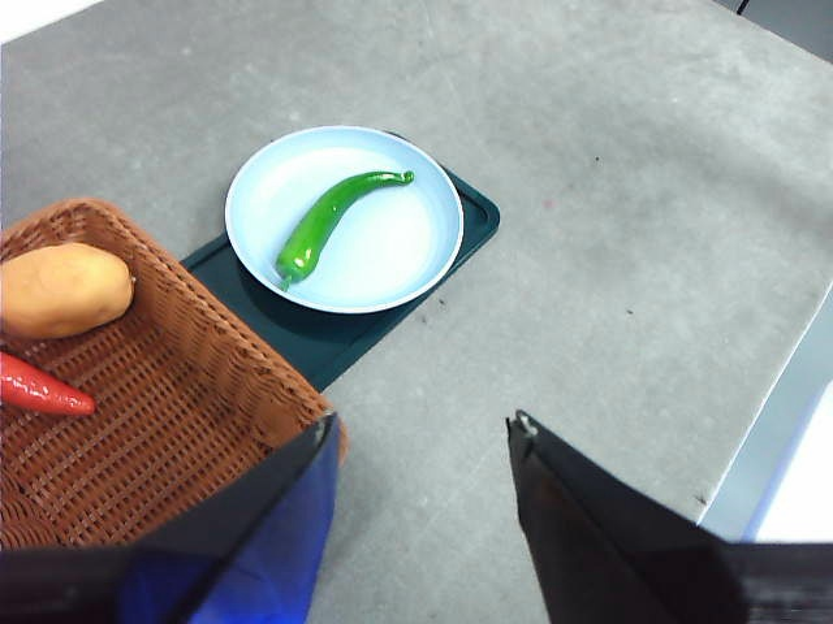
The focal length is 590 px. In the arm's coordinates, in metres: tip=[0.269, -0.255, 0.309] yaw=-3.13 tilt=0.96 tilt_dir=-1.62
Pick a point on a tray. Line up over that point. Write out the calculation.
Tray: at (322, 343)
Where the gripper would land: (390, 616)
Offset right in the picture ≈ -0.060 m
Offset up in the picture ≈ 0.191 m
Picture right, in the arm's axes = (cos(yaw), sin(yaw)) = (cos(-3.13), sin(-3.13)) = (-1.000, -0.012)
Picture up, in the arm's axes = (-sin(yaw), cos(yaw)) = (0.012, -1.000)
Move = offset right × picture right + offset up × picture up = -0.060 × (-1.000, -0.012) + 0.191 × (0.012, -1.000) = (0.062, -0.190) m
Target = tip + move = (0.269, -0.255) + (0.062, -0.190) = (0.331, -0.445) m
Distance to move = √(0.062² + (-0.190)²) = 0.200 m
Lined up before the move (within 0.02 m)? 0.200 ≥ 0.02, so no
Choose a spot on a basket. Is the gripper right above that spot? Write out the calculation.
Basket: at (198, 399)
Where the gripper would land: (390, 616)
Offset right in the picture ≈ -0.140 m
Offset up in the picture ≈ 0.135 m
Picture right, in the arm's axes = (cos(yaw), sin(yaw)) = (cos(-3.13), sin(-3.13)) = (-1.000, -0.012)
Picture up, in the arm's axes = (-sin(yaw), cos(yaw)) = (0.012, -1.000)
Move = offset right × picture right + offset up × picture up = -0.140 × (-1.000, -0.012) + 0.135 × (0.012, -1.000) = (0.142, -0.133) m
Target = tip + move = (0.269, -0.255) + (0.142, -0.133) = (0.411, -0.388) m
Distance to move = √(0.142² + (-0.133)²) = 0.195 m
Lined up (within 0.02 m)? 0.195 ≥ 0.02, so no
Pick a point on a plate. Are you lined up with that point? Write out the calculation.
Plate: at (395, 243)
Where the gripper would land: (390, 616)
Offset right in the picture ≈ -0.004 m
Offset up in the picture ≈ 0.293 m
Picture right, in the arm's axes = (cos(yaw), sin(yaw)) = (cos(-3.13), sin(-3.13)) = (-1.000, -0.012)
Picture up, in the arm's axes = (-sin(yaw), cos(yaw)) = (0.012, -1.000)
Move = offset right × picture right + offset up × picture up = -0.004 × (-1.000, -0.012) + 0.293 × (0.012, -1.000) = (0.008, -0.293) m
Target = tip + move = (0.269, -0.255) + (0.008, -0.293) = (0.277, -0.548) m
Distance to move = √(0.008² + (-0.293)²) = 0.293 m
Lined up (within 0.02 m)? 0.293 ≥ 0.02, so no
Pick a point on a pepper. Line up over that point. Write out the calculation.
Pepper: at (300, 256)
Where the gripper would land: (390, 616)
Offset right in the picture ≈ -0.080 m
Offset up in the picture ≈ 0.253 m
Picture right, in the arm's axes = (cos(yaw), sin(yaw)) = (cos(-3.13), sin(-3.13)) = (-1.000, -0.012)
Picture up, in the arm's axes = (-sin(yaw), cos(yaw)) = (0.012, -1.000)
Move = offset right × picture right + offset up × picture up = -0.080 × (-1.000, -0.012) + 0.253 × (0.012, -1.000) = (0.083, -0.252) m
Target = tip + move = (0.269, -0.255) + (0.083, -0.252) = (0.352, -0.507) m
Distance to move = √(0.083² + (-0.252)²) = 0.265 m
Lined up before the move (within 0.02 m)? 0.265 ≥ 0.02, so no
